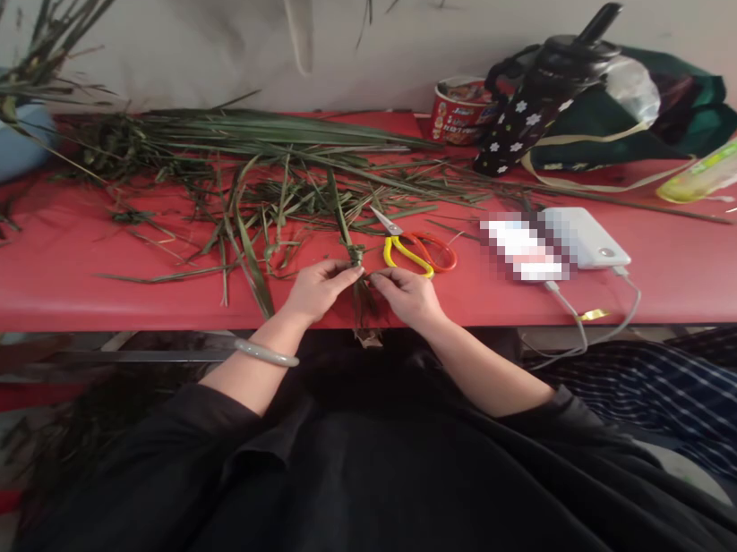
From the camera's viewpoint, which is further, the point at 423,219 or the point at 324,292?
the point at 423,219

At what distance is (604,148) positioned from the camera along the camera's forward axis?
0.55 metres

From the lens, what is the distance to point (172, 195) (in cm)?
46.3

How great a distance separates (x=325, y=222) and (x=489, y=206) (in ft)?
0.96

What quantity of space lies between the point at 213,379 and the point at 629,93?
0.78m

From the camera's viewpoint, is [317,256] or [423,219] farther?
[423,219]

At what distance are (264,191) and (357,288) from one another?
31.3 centimetres

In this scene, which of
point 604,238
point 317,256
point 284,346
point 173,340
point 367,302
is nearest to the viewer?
point 284,346

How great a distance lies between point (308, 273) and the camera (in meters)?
0.32

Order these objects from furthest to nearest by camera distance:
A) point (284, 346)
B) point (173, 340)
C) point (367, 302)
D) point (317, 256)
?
1. point (173, 340)
2. point (317, 256)
3. point (367, 302)
4. point (284, 346)

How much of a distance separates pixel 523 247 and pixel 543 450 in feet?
1.13

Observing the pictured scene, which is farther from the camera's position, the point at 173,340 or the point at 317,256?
the point at 173,340

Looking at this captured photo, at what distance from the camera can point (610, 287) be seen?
44.6 centimetres

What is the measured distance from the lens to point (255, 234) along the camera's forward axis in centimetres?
42.5

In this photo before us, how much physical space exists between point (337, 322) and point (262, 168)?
400 millimetres

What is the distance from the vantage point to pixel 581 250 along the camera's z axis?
0.46m

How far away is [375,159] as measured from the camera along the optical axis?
1.922 ft

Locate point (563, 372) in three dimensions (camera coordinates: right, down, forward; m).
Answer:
(0.473, 0.319, 0.741)

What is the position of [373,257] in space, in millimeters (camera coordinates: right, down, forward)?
(5, -36, 422)

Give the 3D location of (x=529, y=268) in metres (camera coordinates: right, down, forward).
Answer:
(0.235, -0.013, 0.449)

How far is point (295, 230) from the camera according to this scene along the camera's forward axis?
0.44m

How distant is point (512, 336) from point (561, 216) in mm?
258

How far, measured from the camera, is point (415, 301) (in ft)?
1.04
